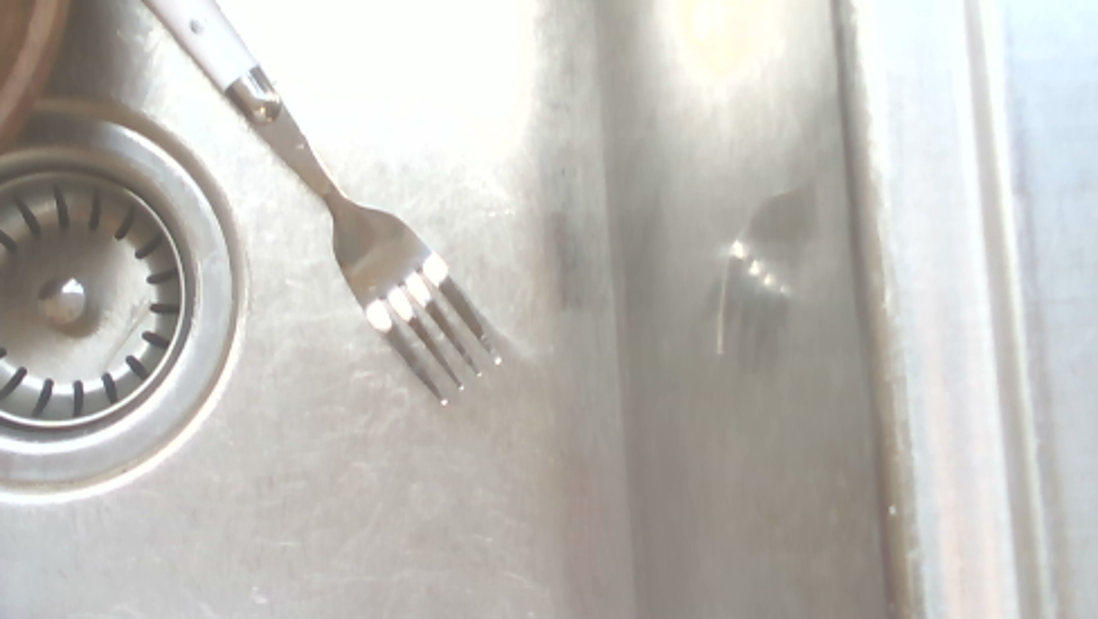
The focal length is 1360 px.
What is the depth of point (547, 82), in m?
0.41
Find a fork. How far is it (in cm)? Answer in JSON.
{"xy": [403, 286], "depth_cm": 40.6}
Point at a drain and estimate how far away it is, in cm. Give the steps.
Pixel: (59, 309)
Endpoints: (57, 172), (57, 426)
Apparent size = 426 - 172 = 254 px
Physical size ~ 7.7 cm
Depth = focal length * physical size / apparent size = 1360 * 7.7 / 254 = 41.2 cm
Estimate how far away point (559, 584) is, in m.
0.40
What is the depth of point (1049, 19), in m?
0.20
